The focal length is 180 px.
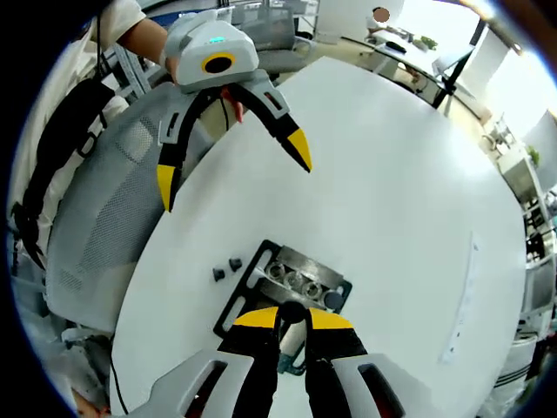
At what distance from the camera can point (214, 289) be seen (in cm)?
22.9

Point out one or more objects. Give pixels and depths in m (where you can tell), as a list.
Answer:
- white power strip [461, 305]
- grey rubber stopper [291, 310]: 0.119 m
- black vise [253, 288]: 0.230 m

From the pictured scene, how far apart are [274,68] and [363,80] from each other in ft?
3.468

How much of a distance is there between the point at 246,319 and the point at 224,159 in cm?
27.6

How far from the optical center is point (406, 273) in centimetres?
24.4

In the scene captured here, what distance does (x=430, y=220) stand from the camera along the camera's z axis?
27.5 cm

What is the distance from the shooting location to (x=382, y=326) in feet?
0.714

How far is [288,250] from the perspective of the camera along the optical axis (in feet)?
0.681

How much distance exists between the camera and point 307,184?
28.5 centimetres

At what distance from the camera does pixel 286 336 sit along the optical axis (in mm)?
187

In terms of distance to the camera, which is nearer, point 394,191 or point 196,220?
point 196,220

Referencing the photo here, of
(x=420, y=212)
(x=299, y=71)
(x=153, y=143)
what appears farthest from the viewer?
(x=299, y=71)

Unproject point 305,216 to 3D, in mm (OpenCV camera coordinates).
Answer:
(25, -6, 268)

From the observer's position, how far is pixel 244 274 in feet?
0.769

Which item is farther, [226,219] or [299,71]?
[299,71]

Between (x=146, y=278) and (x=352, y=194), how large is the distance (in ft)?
1.191

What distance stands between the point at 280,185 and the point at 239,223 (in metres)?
0.085

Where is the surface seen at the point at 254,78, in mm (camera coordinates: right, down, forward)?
(-35, -150, 151)
